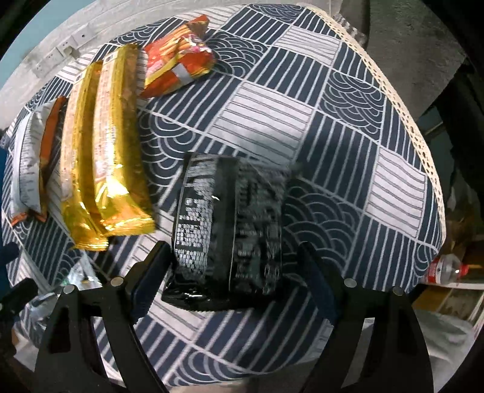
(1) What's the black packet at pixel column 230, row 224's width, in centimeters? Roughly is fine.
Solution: Something like 6 cm.
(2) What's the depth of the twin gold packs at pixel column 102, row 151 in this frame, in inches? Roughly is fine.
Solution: It's roughly 4 in from the lens.
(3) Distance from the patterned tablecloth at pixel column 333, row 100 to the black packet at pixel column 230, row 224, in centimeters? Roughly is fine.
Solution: ~16 cm
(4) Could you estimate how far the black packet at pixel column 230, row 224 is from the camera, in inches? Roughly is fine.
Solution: The black packet at pixel column 230, row 224 sits about 4 in away.
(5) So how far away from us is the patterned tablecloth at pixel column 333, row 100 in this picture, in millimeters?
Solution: The camera is 150 mm from the patterned tablecloth at pixel column 333, row 100.
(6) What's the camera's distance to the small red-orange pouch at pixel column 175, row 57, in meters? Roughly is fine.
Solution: The depth is 0.12 m.
